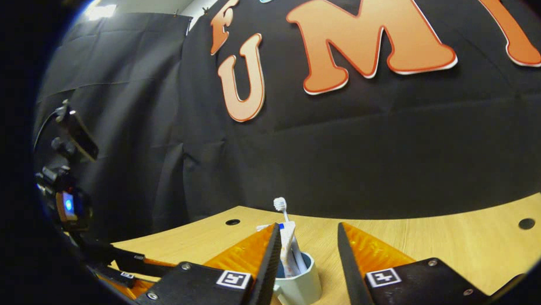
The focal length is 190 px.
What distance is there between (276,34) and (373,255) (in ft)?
2.099

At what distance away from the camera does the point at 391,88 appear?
33.2 cm

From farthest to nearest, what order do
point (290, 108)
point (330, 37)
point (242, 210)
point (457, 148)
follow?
point (242, 210) > point (290, 108) > point (330, 37) > point (457, 148)

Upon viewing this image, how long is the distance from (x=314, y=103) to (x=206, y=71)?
0.571 m

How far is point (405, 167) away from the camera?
0.350 m

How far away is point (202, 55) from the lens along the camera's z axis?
77.3 centimetres

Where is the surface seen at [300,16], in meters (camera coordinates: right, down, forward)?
(0.064, -0.443, 0.418)

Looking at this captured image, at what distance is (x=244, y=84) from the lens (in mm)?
651

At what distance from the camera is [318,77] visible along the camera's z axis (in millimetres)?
444

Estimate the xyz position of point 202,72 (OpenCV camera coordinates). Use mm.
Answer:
(-321, -407, 772)

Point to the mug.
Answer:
(299, 283)

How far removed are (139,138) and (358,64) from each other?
97.9 cm

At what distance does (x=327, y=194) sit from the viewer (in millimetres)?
515

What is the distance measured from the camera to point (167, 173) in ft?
2.648

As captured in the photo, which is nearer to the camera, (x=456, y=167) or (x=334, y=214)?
(x=456, y=167)

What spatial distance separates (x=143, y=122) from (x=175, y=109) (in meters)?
0.196

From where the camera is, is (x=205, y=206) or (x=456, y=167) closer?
(x=456, y=167)

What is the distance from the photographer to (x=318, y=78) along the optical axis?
1.454 ft
